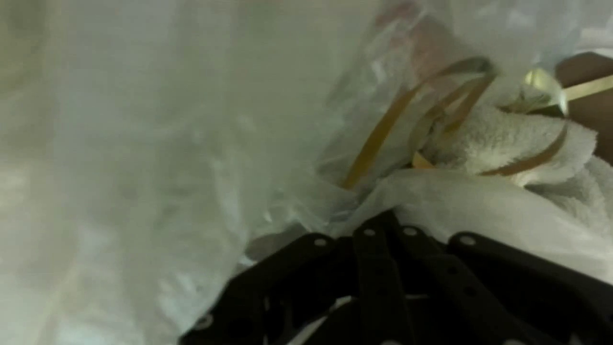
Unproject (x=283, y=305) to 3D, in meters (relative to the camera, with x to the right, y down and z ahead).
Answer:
(-0.007, 0.038, 0.102)

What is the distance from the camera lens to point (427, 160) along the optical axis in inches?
6.59

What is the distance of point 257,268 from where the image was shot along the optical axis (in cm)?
10.6

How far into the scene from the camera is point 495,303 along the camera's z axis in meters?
0.085

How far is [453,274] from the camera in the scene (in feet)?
0.316

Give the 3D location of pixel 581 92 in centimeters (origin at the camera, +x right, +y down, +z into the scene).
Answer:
(12.3, -3.7, 15.9)

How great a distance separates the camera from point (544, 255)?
0.428ft

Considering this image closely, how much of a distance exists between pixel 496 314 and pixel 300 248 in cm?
5.9

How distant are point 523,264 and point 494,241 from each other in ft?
0.047

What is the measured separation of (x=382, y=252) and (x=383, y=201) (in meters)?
0.040

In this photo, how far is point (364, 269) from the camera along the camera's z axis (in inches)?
3.89

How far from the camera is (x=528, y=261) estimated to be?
109mm

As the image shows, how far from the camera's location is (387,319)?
7.7 cm

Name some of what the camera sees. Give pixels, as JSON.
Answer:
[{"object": "tan ribbon", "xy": [383, 136]}, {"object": "bag", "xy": [157, 158]}]
